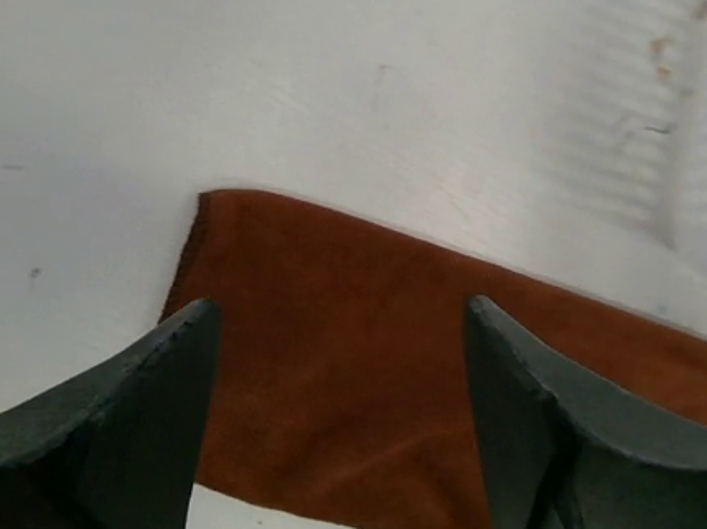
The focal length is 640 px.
> After a 2 cm push forward along its pointing axis, is the end effector still shy of the rust-brown towel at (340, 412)?
[A] Yes [B] No
A
> how much to nudge the hand left or right for the rust-brown towel
Round it.
left: 1 cm
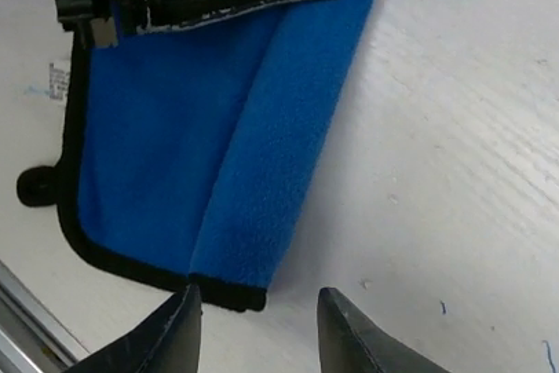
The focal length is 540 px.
> After a 20 cm push forward along its pointing axis, is the end effector still shy of the blue towel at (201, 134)?
[A] No [B] Yes
A
